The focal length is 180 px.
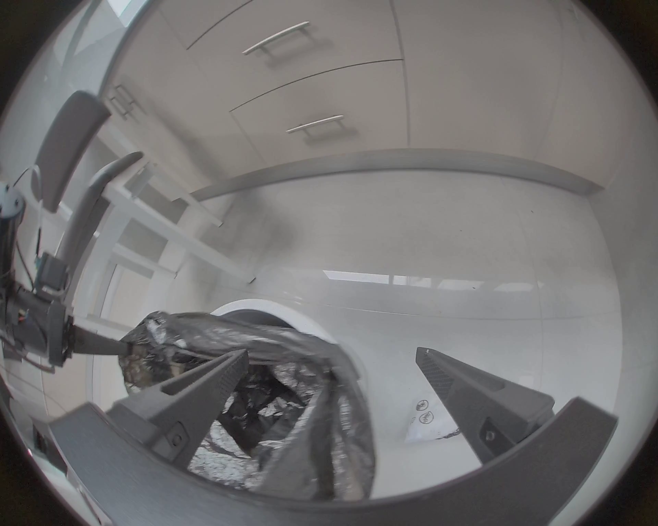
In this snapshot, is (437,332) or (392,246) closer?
(437,332)

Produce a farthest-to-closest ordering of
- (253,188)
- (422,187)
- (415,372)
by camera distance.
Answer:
(253,188)
(422,187)
(415,372)

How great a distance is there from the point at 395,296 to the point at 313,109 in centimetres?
48.2

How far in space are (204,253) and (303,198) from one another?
14.36 inches

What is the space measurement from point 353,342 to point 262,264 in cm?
34.2

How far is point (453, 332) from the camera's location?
298 mm

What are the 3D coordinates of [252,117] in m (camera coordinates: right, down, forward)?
(-0.212, -0.399, 0.376)

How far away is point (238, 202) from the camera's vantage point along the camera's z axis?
0.711m

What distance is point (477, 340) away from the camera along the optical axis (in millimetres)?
274

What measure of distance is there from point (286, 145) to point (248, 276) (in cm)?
39.9

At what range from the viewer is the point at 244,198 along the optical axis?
707 millimetres

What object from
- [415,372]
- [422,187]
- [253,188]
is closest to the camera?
[415,372]

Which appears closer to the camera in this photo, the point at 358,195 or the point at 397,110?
the point at 397,110

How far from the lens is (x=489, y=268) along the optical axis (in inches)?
12.59

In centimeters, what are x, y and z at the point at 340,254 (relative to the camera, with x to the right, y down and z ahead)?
(2.7, -2.2, 44.9)

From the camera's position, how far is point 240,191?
74.9 cm

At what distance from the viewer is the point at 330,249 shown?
0.464 metres

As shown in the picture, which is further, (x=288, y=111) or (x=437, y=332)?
(x=288, y=111)

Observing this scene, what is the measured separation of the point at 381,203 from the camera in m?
0.479

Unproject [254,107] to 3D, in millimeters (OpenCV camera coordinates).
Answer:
(-197, -407, 347)

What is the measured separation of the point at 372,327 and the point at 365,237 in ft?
0.729

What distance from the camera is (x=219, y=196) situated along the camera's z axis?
80.3 cm

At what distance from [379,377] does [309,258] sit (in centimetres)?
32.8
